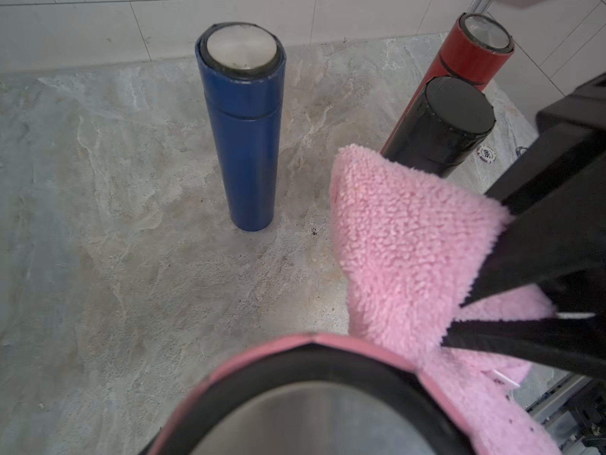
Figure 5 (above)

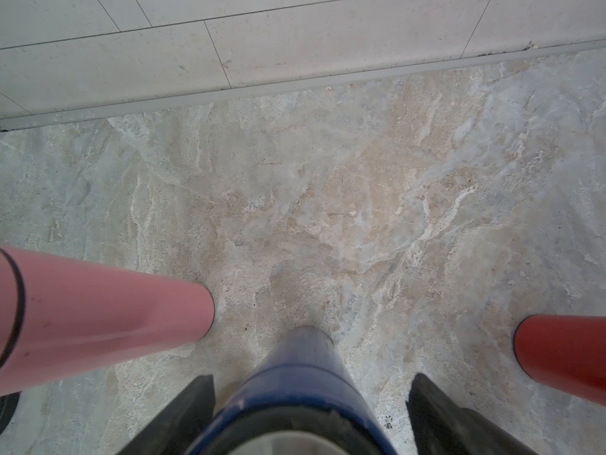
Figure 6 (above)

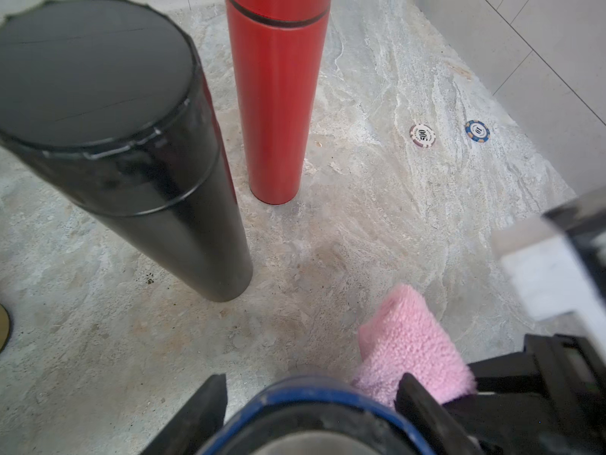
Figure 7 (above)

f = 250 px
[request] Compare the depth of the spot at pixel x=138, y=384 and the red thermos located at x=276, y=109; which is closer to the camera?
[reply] The red thermos located at x=276, y=109 is the nearer one.
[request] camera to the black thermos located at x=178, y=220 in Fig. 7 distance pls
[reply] I'd estimate 11 centimeters.
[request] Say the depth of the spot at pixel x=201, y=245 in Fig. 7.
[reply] I'd estimate 14 centimeters.
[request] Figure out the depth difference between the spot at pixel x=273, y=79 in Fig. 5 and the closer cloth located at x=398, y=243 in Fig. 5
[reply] Around 10 centimeters, I think.
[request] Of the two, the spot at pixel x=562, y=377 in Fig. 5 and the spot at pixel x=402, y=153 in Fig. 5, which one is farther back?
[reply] It would be the spot at pixel x=562, y=377 in Fig. 5.
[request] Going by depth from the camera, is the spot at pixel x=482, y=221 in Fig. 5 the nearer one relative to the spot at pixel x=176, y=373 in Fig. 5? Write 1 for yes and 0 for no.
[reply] 1
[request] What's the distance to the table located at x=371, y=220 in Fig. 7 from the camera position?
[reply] The table located at x=371, y=220 in Fig. 7 sits about 32 centimeters away.
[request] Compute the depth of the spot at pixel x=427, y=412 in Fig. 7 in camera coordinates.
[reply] About 7 centimeters from the camera.
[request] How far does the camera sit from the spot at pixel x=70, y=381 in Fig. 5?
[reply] The camera is 27 centimeters from the spot at pixel x=70, y=381 in Fig. 5.
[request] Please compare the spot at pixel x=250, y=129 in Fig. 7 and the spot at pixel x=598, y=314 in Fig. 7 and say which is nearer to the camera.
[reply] The spot at pixel x=598, y=314 in Fig. 7 sits closer.
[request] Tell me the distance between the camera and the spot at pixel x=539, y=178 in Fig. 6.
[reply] The depth is 29 centimeters.
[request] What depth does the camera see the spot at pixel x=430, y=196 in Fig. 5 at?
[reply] I'd estimate 8 centimeters.
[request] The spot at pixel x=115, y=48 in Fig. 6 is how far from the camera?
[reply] That's 32 centimeters.
